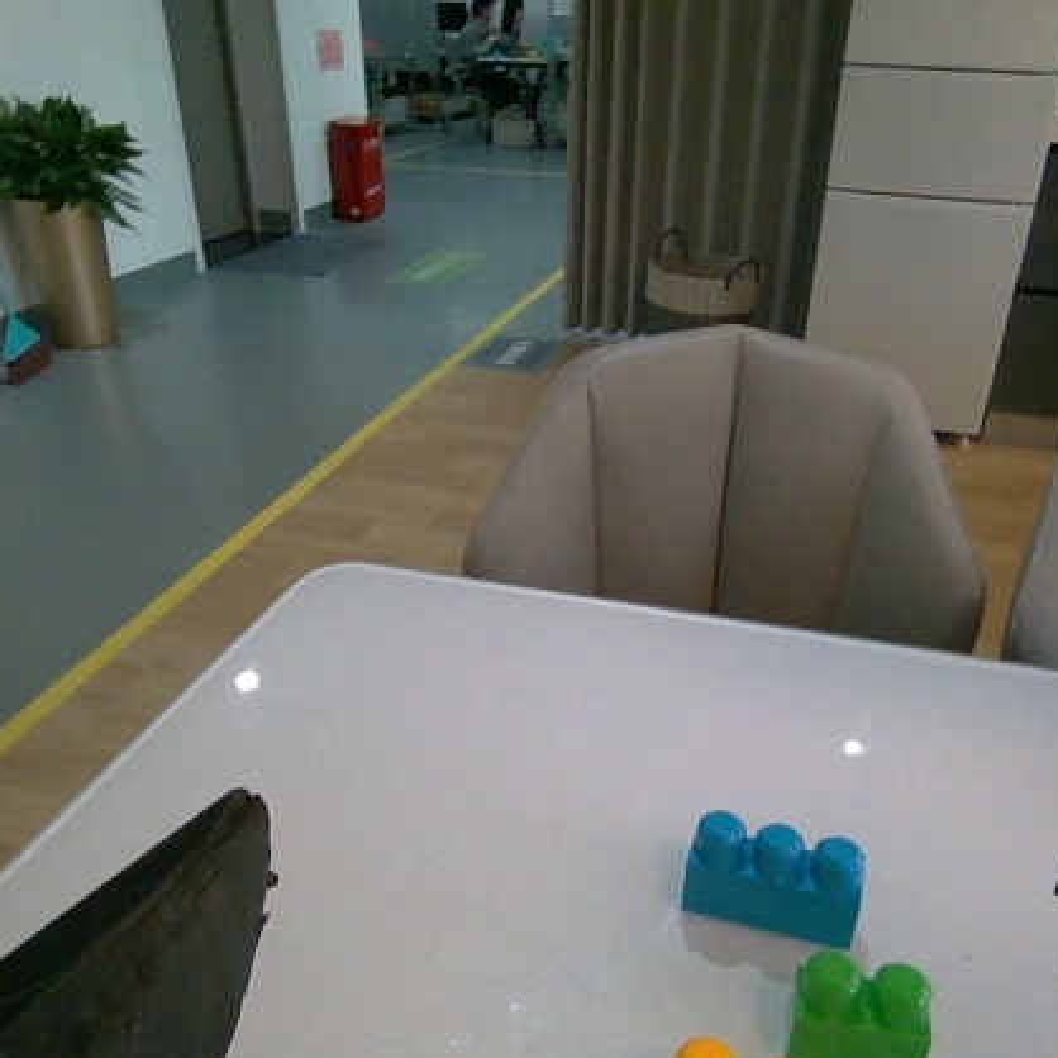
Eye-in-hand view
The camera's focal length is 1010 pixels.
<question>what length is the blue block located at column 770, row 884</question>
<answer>90mm</answer>
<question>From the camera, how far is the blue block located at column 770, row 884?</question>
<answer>543mm</answer>
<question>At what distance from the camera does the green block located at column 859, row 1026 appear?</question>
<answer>464mm</answer>
